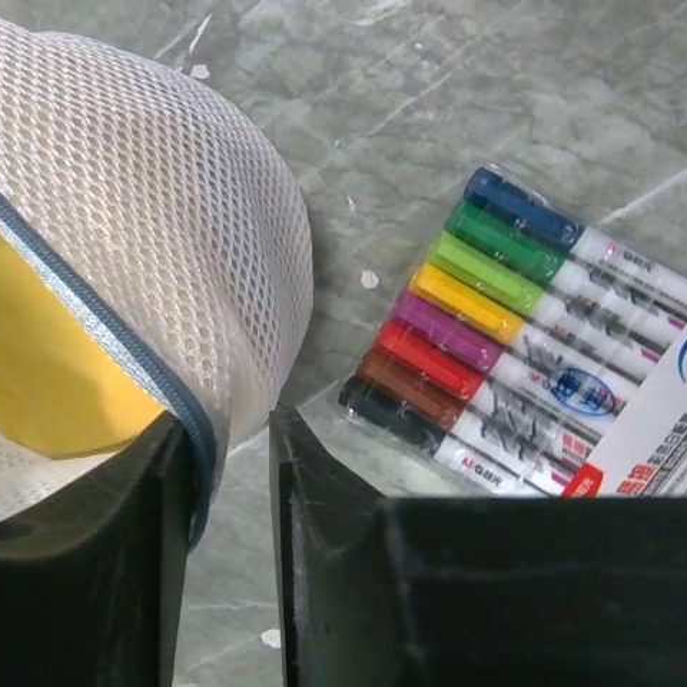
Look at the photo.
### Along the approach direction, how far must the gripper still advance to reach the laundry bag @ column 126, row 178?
Roughly 4.0cm.

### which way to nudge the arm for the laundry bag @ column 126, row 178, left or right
left

